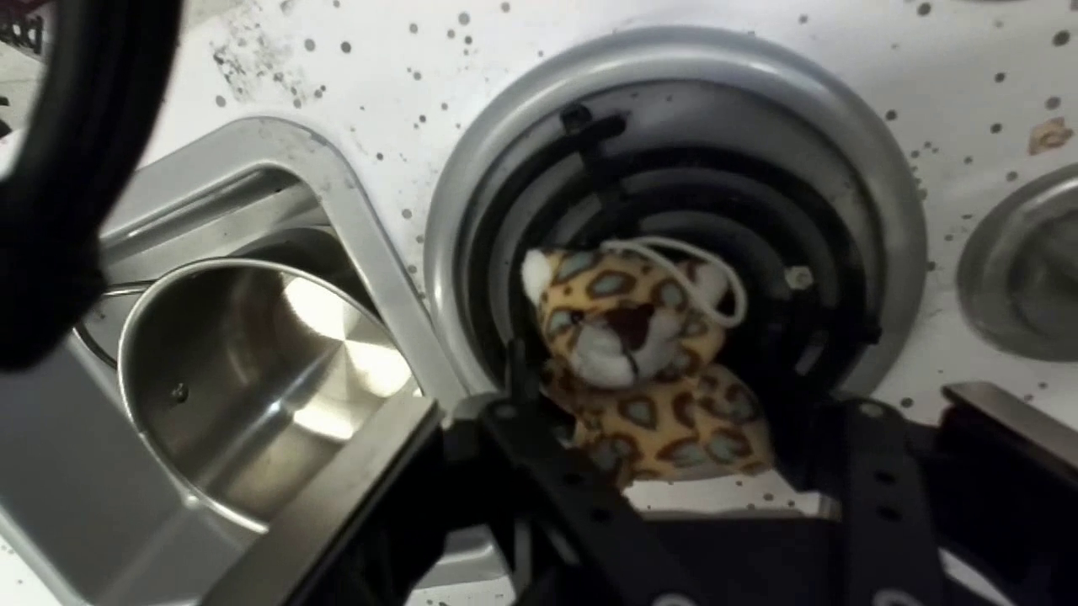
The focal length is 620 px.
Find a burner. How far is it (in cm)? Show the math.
Pixel: (709, 146)
Edge pixels: (432, 210), (920, 211)
Size in pixels = sqrt((920 - 432)**2 + (211 - 210)**2) = 488 px
True size ~ 12.1 cm
Distance = focal length * true size / size in pixels = 620 * 12.1 / 488 = 15.4 cm
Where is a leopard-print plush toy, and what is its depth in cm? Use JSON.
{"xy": [671, 426], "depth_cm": 13.8}
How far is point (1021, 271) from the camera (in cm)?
15.3
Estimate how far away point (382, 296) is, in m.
0.192
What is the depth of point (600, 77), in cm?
14.5
